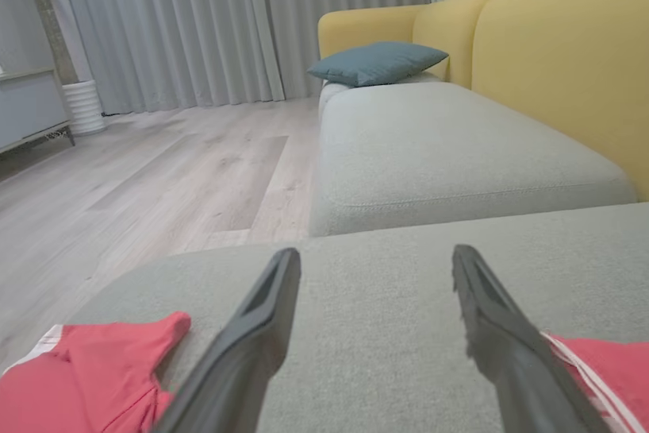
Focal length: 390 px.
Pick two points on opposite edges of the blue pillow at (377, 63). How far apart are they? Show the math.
Actual size ≈ 65.4 cm
Edge pixels: (308, 71), (446, 56)
Size in pixels = √((446 − 308)² + (71 − 56)²) = 139 px
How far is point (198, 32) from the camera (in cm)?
332.9
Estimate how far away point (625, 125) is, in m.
0.719
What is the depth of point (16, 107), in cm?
209.8
